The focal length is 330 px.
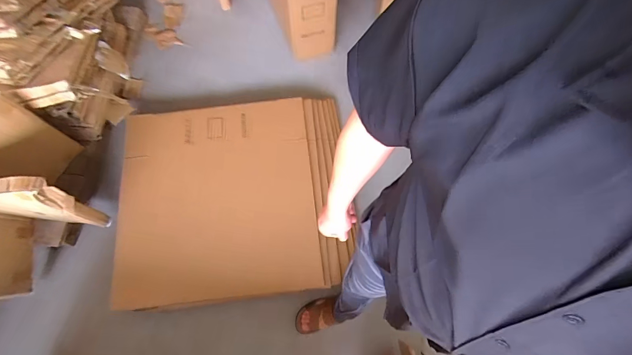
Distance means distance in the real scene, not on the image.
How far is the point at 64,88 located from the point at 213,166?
1.974 ft

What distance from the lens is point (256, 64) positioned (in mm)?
1696

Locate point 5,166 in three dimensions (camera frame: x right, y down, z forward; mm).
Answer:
(-1075, -40, 1132)

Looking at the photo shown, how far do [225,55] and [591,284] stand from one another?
1.740 meters

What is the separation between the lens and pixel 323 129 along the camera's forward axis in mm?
1480

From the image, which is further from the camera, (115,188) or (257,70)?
(257,70)

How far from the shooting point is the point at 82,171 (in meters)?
1.429

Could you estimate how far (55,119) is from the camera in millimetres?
1267

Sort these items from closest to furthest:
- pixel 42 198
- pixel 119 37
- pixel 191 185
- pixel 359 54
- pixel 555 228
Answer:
pixel 555 228, pixel 359 54, pixel 42 198, pixel 191 185, pixel 119 37

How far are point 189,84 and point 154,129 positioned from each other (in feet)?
1.284

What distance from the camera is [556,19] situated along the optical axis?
0.179 m

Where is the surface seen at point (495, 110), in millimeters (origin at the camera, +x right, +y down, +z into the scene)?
(115, -43, 209)

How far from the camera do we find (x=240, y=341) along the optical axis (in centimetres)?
125.9

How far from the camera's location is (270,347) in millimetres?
1258

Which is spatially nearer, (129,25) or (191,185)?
(191,185)

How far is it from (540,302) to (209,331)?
1.257m

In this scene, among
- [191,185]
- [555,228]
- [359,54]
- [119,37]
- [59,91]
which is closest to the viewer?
[555,228]

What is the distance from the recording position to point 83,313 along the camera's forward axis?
4.480 ft

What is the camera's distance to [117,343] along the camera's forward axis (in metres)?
1.366

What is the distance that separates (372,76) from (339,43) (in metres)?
1.297

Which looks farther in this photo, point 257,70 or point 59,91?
point 257,70

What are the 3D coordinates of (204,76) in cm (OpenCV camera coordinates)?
(-59.1, -53.5, 173.6)

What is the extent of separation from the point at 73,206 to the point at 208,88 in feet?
2.961
